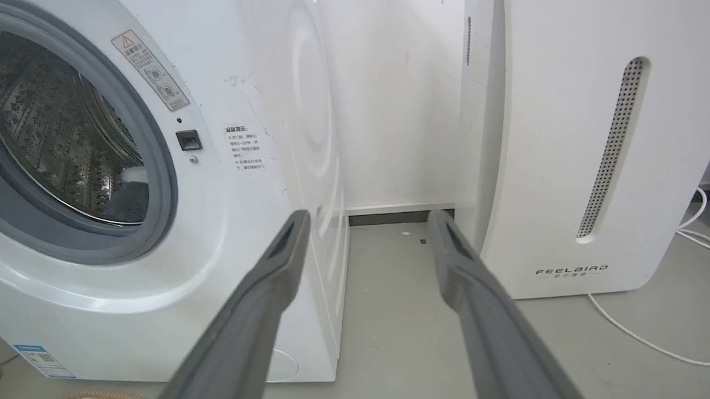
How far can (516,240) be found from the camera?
0.546 meters

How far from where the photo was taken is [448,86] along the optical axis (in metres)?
0.748

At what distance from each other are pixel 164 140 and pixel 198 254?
6.25 inches

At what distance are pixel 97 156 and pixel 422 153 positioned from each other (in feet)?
2.401

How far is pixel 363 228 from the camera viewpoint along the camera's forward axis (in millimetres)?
997

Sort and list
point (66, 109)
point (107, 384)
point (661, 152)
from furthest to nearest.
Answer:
point (107, 384) → point (66, 109) → point (661, 152)

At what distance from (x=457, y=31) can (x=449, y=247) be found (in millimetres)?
753

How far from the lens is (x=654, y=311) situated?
58.0 cm

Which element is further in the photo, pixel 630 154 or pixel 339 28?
pixel 339 28

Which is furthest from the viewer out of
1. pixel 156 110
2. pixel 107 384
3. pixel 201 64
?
pixel 107 384

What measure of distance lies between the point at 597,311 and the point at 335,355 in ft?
1.837

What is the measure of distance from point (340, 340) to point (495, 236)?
0.382 m

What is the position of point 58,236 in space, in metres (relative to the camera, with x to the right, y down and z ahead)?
(-0.441, 0.055, 0.438)

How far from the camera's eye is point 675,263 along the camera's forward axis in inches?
26.52

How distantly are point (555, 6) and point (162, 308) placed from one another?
0.671 metres

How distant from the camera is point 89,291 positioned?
462 millimetres

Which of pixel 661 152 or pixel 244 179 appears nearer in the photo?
pixel 244 179

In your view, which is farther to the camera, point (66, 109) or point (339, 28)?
point (339, 28)

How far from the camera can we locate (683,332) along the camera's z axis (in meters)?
0.532

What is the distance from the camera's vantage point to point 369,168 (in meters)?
0.880

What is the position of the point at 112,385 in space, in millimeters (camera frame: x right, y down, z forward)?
(-487, 373, 583)

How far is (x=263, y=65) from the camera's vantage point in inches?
11.23

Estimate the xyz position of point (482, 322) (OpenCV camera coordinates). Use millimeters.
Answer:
(31, 30, 71)
